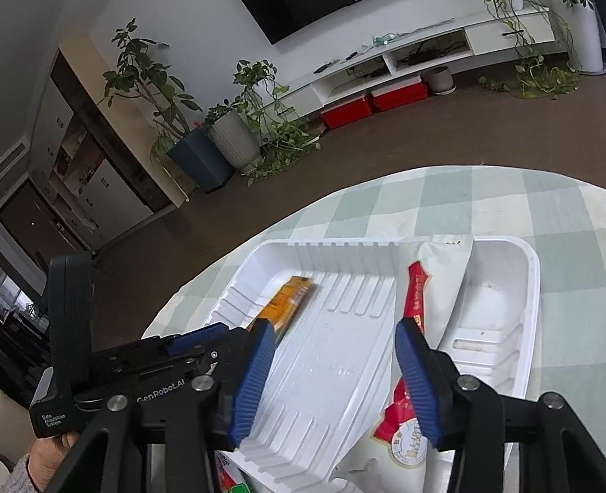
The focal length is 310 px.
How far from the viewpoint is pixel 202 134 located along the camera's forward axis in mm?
2226

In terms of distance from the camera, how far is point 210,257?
1660 millimetres

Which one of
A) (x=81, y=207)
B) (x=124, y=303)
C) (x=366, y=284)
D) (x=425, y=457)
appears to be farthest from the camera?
(x=81, y=207)

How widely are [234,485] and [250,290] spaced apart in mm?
200

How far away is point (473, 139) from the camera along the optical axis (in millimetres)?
1089

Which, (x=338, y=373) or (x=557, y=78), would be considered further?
(x=557, y=78)

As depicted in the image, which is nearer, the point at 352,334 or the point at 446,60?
the point at 352,334

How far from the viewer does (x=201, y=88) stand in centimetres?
219.4

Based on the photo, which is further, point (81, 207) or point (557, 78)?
point (81, 207)

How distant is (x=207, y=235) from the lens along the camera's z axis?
1.914 metres

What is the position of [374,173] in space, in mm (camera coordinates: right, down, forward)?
(317, -332, 1315)

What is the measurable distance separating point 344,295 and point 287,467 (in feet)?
0.478

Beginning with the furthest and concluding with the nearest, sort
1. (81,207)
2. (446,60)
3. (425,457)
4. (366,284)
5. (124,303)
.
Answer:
(81,207) → (124,303) → (446,60) → (366,284) → (425,457)

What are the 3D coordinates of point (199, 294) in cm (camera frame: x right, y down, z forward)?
(-14.2, 6.5, 39.5)

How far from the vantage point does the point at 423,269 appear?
0.169 metres

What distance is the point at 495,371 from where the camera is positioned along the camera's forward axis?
0.135m

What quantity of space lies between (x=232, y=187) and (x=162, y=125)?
2.973 ft

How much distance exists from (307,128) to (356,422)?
1981 mm

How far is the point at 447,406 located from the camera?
6.6 cm

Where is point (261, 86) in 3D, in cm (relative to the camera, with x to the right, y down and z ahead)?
(-29.9, -105.9, 181.0)

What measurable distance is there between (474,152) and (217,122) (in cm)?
170.5

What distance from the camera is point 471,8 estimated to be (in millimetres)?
1186

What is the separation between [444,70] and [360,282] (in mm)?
1794
